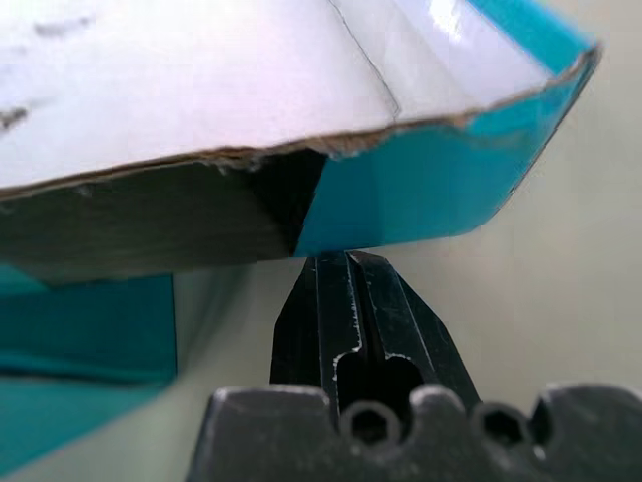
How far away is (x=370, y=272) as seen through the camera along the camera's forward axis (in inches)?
2.84

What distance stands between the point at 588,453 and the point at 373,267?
40mm

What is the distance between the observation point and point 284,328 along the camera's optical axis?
0.065 meters

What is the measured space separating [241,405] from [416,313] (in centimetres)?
3.4

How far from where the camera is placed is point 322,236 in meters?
0.077

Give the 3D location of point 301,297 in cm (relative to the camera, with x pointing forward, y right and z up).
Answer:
(6.9, -0.3, -1.0)

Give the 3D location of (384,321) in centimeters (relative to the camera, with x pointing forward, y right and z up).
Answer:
(6.5, 1.1, -1.3)

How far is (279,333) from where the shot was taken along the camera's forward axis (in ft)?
0.216

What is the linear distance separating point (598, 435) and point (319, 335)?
0.119ft

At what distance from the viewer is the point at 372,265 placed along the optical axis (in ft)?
0.242

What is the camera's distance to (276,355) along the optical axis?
6.2 centimetres

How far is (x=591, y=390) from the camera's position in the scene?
49 mm

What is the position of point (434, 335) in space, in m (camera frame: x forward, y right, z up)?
(0.064, 0.019, -0.015)

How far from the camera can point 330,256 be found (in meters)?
0.076

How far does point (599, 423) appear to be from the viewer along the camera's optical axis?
4.6 centimetres
